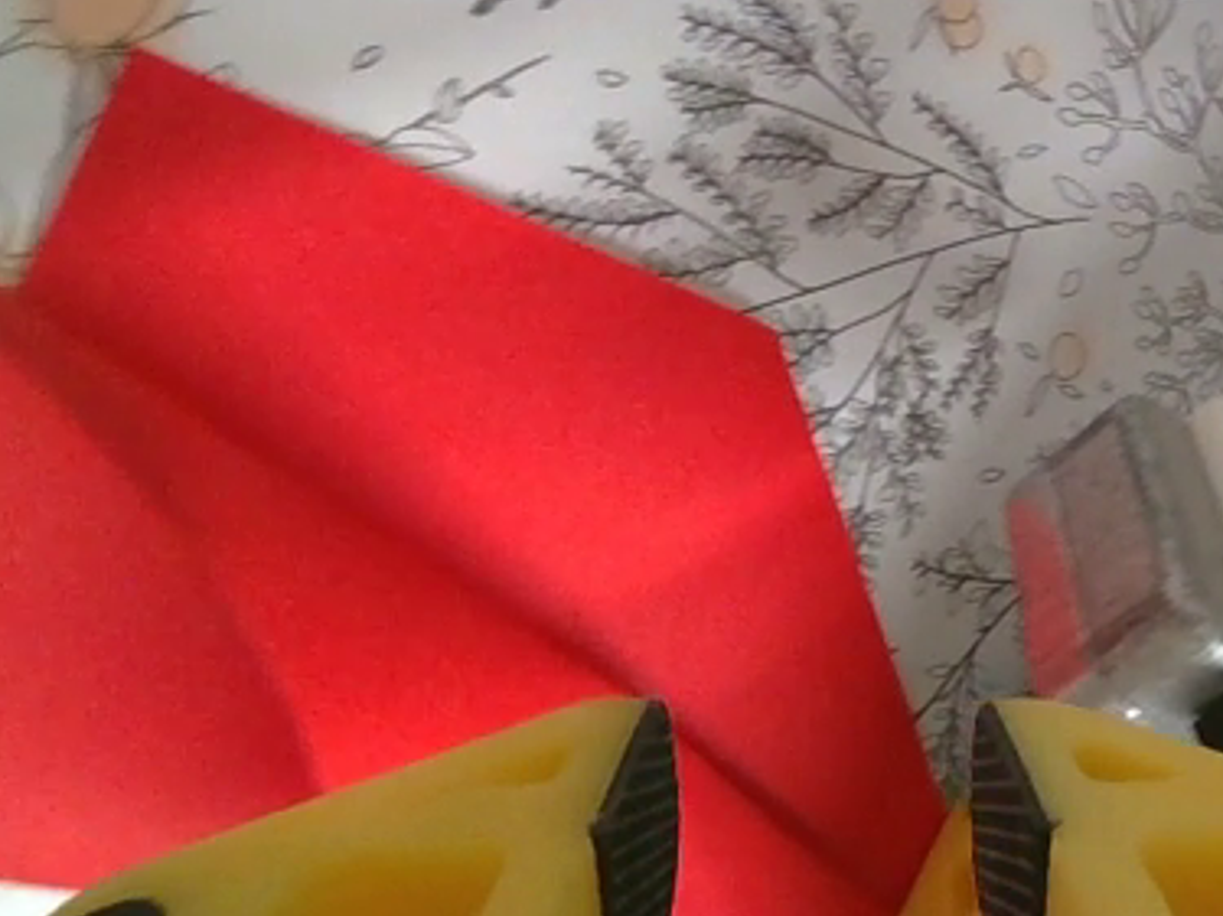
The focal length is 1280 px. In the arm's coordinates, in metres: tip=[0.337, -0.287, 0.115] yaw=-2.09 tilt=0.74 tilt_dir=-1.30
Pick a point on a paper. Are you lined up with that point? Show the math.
Paper: at (366, 487)
Going straight down, the gripper lands at: (439, 574)
Error right in the image ≈ -0.011 m
Error up in the image ≈ 0.012 m
Image right, in the arm's axes = (cos(yaw), sin(yaw)) = (cos(-2.09), sin(-2.09)) = (-0.496, -0.868)
Image up, in the arm's axes = (-sin(yaw), cos(yaw)) = (0.868, -0.496)
Move = error right × image right + error up × image up = -0.011 × (-0.496, -0.868) + 0.012 × (0.868, -0.496) = (0.016, 0.004) m
New position = tip + move = (0.337, -0.287) + (0.016, 0.004) = (0.353, -0.283) m
Length of the move = √(0.016² + 0.004²) = 0.016 m
Lined up (within 0.02 m)? 0.016 < 0.02, so yes
